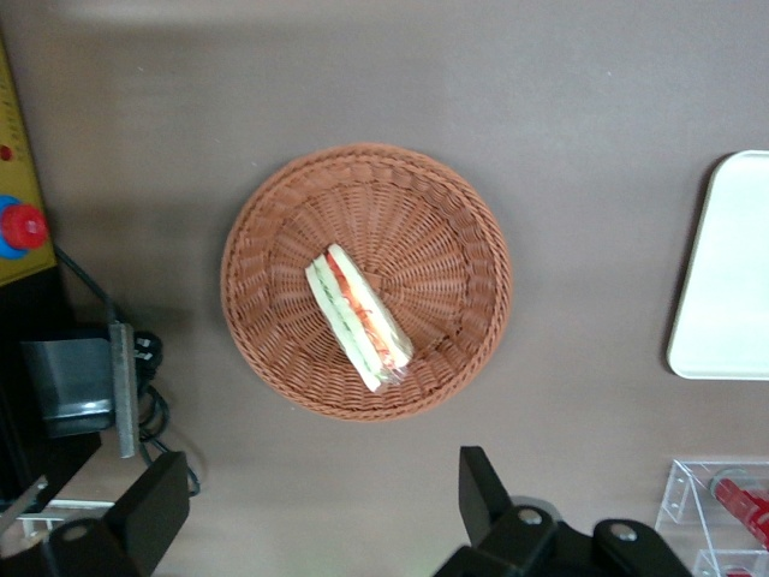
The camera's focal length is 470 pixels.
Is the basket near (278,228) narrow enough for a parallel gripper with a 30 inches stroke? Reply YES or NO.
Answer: YES
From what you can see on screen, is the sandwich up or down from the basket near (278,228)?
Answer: down
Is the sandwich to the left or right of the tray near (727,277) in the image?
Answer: left
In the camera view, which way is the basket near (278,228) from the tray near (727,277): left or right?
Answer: left
